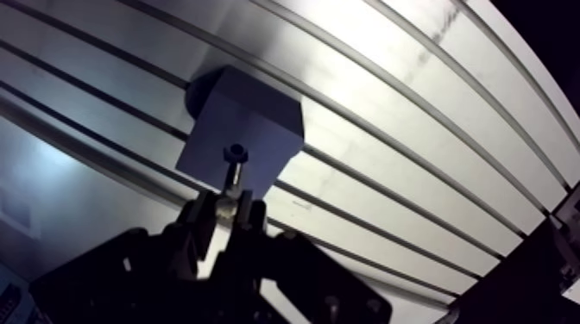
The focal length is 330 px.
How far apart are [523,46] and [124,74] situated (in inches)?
15.45

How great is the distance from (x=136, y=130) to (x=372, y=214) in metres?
0.27

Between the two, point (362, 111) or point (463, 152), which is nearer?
point (362, 111)

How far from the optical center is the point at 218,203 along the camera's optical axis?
0.17m

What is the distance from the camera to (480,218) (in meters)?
0.37

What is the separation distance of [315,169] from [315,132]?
4.1 cm

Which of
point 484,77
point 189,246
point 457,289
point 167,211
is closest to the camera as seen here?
point 189,246

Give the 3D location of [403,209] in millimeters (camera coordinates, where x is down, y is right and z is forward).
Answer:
(45, 134, 361)

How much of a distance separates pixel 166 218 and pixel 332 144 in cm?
20.2

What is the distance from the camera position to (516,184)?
349 millimetres

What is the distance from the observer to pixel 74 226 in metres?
0.37

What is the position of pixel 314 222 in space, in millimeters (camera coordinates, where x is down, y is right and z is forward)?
(59, 32, 372)

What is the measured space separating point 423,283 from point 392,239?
0.414 feet

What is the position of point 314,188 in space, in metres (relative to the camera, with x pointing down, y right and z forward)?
(0.018, 0.029, 0.345)

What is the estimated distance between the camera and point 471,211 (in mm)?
365

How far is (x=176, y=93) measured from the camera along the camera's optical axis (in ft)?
0.95

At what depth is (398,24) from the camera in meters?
0.26

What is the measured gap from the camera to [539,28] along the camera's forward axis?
0.24 m

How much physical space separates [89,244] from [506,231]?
0.58 m

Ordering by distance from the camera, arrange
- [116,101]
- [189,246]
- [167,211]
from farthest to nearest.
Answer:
[167,211]
[116,101]
[189,246]

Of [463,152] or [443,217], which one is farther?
[443,217]

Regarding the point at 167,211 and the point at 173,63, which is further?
the point at 167,211

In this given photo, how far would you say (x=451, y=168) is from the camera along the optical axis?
1.087 feet
